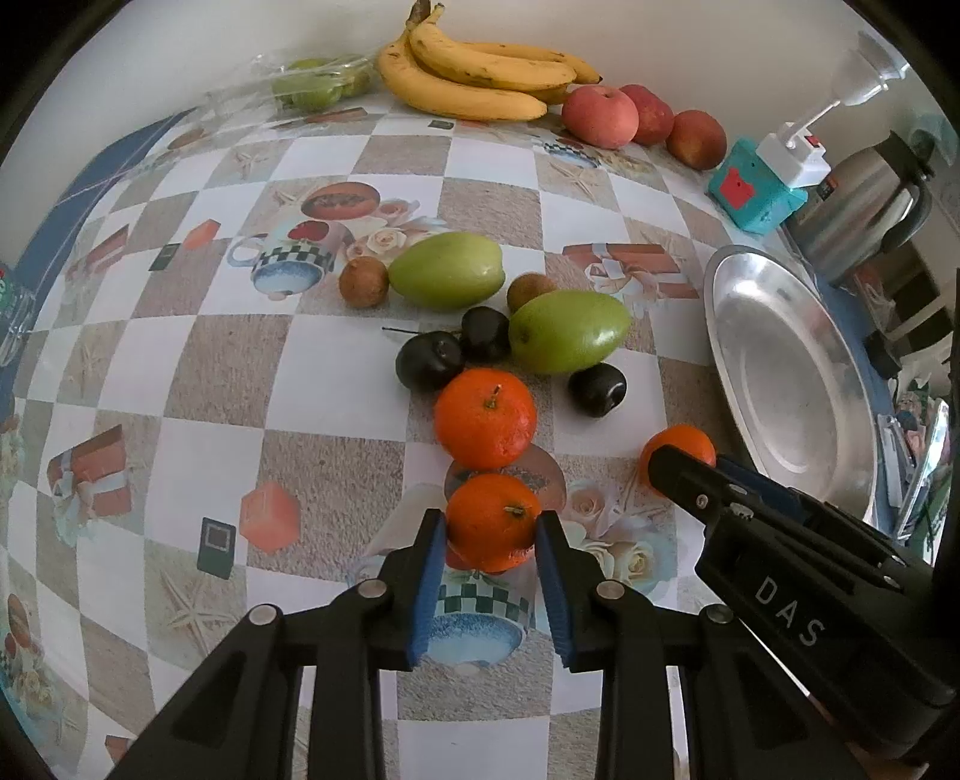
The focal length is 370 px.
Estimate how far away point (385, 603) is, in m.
0.073
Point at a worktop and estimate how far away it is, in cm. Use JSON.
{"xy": [335, 414], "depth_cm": 15.3}
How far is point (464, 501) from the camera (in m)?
0.124
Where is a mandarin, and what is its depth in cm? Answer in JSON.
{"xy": [491, 519], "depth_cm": 12.1}
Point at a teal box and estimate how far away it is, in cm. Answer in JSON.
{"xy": [750, 192], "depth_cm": 24.1}
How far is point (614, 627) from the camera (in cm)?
6.7
